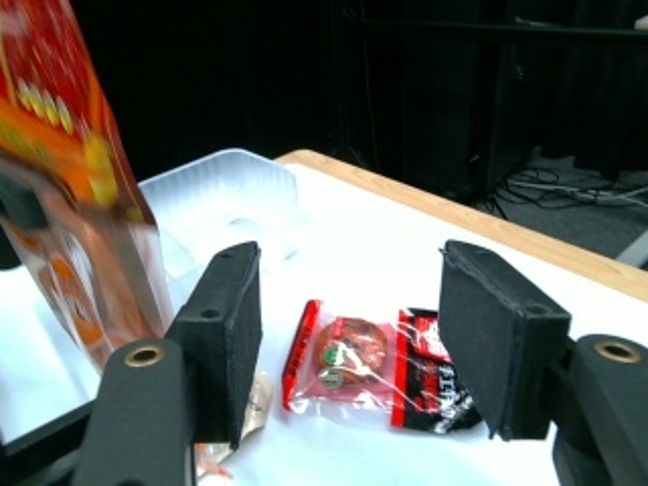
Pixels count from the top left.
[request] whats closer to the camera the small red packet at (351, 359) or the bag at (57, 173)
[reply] the bag
